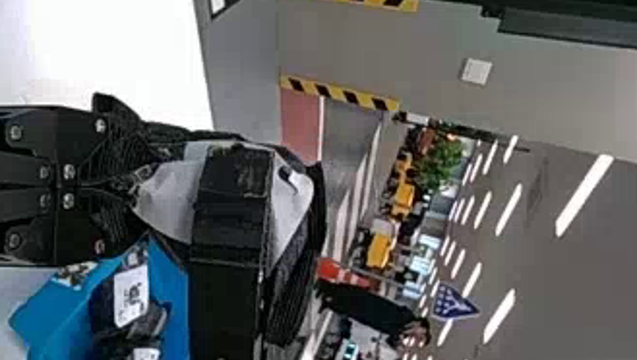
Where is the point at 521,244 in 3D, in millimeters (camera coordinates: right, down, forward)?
(2805, 906, 6040)

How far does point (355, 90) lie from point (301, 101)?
33.47 inches

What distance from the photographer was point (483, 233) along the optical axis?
25.688ft

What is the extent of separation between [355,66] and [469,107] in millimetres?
698

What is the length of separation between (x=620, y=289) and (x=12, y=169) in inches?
169.63

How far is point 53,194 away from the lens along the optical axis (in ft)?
0.562

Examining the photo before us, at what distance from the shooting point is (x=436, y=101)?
252.3 centimetres

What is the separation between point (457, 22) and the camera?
2215 millimetres

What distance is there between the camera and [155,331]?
0.552m

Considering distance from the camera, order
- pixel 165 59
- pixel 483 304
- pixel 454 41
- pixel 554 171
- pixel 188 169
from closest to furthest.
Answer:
pixel 188 169
pixel 165 59
pixel 454 41
pixel 554 171
pixel 483 304

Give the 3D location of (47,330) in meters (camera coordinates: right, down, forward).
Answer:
(-0.254, 0.141, 0.368)

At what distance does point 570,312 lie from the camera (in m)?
4.123

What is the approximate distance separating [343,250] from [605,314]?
3.913 m

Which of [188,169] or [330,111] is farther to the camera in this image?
[330,111]

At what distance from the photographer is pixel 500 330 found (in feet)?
19.127

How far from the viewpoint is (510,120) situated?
8.035 ft

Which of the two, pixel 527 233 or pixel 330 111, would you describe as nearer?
pixel 330 111

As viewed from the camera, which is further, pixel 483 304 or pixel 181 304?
pixel 483 304

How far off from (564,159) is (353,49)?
410.2cm

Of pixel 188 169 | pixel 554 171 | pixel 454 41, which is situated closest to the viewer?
pixel 188 169

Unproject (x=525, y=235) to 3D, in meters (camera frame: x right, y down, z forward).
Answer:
(2.833, 0.764, 5.992)

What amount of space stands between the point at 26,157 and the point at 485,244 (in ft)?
26.527

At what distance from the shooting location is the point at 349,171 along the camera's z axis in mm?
5828
